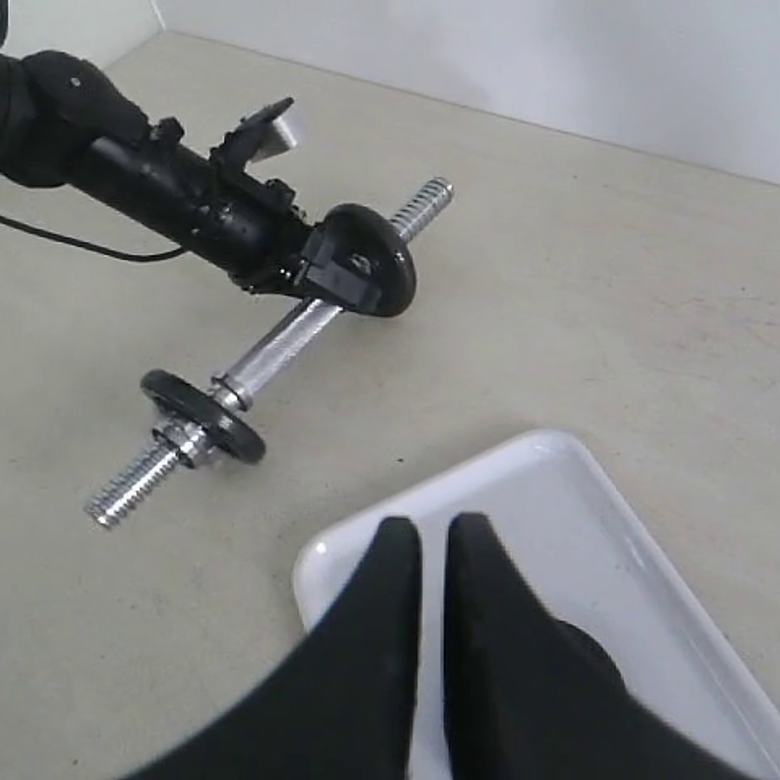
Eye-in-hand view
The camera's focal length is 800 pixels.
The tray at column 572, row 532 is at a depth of 477 millimetres.
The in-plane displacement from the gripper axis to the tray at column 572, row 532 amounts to 84 millimetres right and 192 millimetres down.
